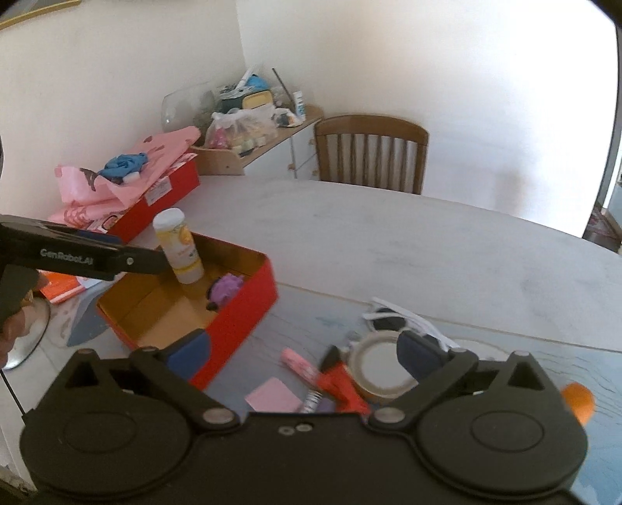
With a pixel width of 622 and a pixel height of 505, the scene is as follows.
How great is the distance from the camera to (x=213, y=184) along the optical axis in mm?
689

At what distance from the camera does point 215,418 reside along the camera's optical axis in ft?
0.181

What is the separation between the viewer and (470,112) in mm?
846

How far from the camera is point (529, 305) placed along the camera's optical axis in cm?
30.6

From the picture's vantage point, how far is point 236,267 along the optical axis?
0.400m

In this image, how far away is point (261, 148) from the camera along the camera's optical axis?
79.5 centimetres

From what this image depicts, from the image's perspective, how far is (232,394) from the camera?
277 millimetres

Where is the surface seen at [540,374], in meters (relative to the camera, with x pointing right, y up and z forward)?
(0.073, -0.034, 0.063)

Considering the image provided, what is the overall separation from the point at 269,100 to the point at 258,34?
37.9cm

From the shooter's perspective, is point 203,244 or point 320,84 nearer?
point 203,244

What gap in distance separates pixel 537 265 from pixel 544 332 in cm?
13.8

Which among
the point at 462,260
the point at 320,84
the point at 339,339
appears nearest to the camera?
the point at 339,339

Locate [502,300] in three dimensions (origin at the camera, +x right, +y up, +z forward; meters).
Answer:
(0.267, -0.047, 0.321)

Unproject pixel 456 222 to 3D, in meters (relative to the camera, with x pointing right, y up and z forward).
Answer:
(0.270, 0.076, 0.461)

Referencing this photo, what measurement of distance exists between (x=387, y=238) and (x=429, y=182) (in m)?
0.830

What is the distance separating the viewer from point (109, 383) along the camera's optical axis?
0.061 m

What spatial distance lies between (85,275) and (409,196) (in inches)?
21.34

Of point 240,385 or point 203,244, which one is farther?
point 203,244

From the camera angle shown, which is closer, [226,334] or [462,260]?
[226,334]

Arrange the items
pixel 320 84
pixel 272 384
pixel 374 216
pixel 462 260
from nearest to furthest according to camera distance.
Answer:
pixel 272 384 → pixel 462 260 → pixel 374 216 → pixel 320 84

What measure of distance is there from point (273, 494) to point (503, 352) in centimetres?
33.4

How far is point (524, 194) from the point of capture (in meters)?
0.931

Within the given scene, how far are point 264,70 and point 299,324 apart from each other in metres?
1.178
